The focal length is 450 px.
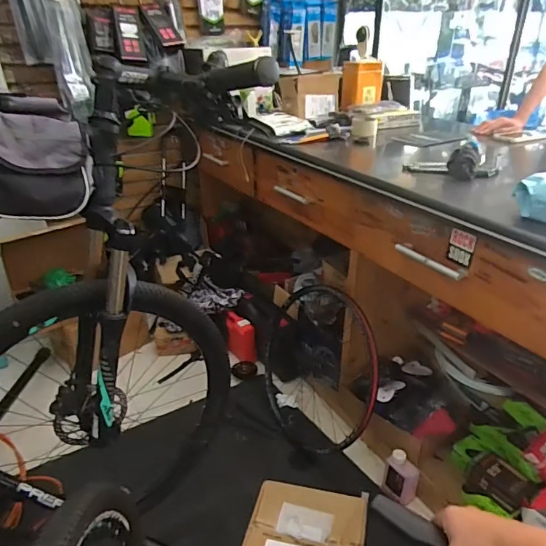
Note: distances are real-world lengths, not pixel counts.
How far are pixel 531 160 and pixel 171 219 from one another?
5.355 ft

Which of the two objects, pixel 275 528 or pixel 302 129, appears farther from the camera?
pixel 302 129

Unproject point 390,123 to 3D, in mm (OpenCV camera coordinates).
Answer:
(428, -538, 1707)

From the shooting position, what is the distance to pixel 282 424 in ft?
4.979

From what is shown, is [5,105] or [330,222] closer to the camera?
[5,105]

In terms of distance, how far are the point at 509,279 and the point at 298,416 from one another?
0.955 metres

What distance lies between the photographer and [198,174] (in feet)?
7.793

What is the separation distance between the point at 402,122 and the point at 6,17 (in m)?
1.620

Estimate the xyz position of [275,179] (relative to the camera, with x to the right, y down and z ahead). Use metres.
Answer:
(0.009, -0.312, 1.584)

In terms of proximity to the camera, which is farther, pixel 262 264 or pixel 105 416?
pixel 262 264

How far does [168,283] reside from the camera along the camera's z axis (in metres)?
2.171

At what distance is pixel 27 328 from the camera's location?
2.636 feet

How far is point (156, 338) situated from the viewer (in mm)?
2012

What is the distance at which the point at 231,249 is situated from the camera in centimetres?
205.0

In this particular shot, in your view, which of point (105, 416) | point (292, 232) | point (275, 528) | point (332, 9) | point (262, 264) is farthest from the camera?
point (332, 9)

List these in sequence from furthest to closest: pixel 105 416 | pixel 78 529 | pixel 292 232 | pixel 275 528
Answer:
pixel 292 232 → pixel 275 528 → pixel 105 416 → pixel 78 529

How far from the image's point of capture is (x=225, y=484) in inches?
45.22

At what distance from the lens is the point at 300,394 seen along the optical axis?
1.592 m

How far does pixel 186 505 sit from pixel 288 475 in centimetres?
30.9

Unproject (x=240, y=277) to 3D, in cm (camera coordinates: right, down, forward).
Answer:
(-14.3, 2.6, 199.7)

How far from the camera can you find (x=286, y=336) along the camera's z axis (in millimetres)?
1637

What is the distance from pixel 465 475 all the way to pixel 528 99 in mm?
1347

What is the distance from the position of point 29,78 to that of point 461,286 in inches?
74.39
